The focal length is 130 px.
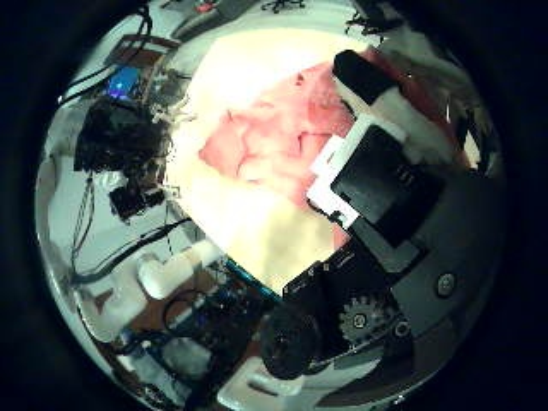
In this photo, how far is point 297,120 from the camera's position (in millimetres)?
228

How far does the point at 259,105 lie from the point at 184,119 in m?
0.18

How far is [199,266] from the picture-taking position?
37.1 centimetres

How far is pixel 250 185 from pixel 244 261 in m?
0.25

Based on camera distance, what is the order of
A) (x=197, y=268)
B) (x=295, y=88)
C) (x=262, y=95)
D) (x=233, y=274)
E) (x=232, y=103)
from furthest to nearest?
(x=233, y=274)
(x=197, y=268)
(x=232, y=103)
(x=262, y=95)
(x=295, y=88)

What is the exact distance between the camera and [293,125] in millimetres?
230

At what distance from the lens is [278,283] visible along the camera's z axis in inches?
13.90

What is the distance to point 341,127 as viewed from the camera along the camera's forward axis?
0.21m

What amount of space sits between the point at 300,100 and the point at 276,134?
0.314 feet

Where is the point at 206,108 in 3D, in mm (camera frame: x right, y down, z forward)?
(-208, -309, 339)

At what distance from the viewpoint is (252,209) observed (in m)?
0.34

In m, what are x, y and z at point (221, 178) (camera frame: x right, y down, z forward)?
(-0.140, -0.068, 0.361)

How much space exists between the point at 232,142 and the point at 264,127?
85 mm

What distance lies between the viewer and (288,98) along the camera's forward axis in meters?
0.23

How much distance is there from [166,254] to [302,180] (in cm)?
183.5

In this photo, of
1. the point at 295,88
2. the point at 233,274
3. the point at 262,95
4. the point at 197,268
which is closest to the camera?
the point at 295,88

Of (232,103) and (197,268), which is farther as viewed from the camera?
(197,268)

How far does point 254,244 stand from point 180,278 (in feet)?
0.84

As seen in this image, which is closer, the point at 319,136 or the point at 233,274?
the point at 319,136

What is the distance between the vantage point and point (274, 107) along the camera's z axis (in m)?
0.24

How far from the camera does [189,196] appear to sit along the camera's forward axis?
17.86 inches

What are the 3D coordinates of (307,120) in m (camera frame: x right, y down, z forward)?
(0.076, -0.163, 0.226)
